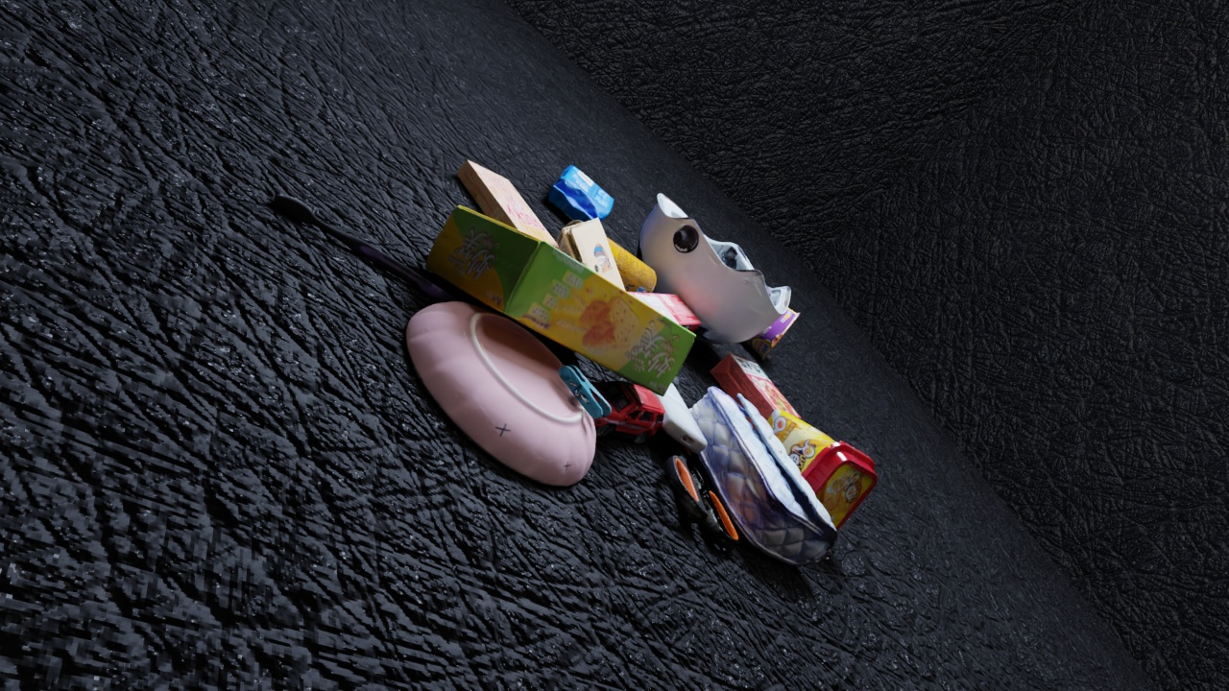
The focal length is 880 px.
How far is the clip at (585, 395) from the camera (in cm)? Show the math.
Endpoints: (562, 366), (606, 416)
True size ≈ 5.6 cm
Size in the image = √((606 - 562)² + (416 - 366)²) = 67 px
Depth = focal length · true size / size in the image = 880 · 5.6 / 67 = 73.6 cm
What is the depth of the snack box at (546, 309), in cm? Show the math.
Endpoints: (439, 233), (682, 366)
True size ≈ 25.6 cm
Size in the image = √((682 - 439)² + (366 - 233)²) = 277 px
Depth = focal length · true size / size in the image = 880 · 25.6 / 277 = 81.3 cm
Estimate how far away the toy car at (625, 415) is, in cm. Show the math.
Endpoints: (595, 420), (663, 420)
True size ≈ 6.6 cm
Size in the image = 663 - 595 = 68 px
Depth = focal length · true size / size in the image = 880 · 6.6 / 68 = 85.4 cm
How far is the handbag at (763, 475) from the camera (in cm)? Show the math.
Endpoints: (706, 391), (816, 561)
True size ≈ 22.1 cm
Size in the image = √((816 - 706)² + (561 - 391)²) = 202 px
Depth = focal length · true size / size in the image = 880 · 22.1 / 202 = 96.3 cm
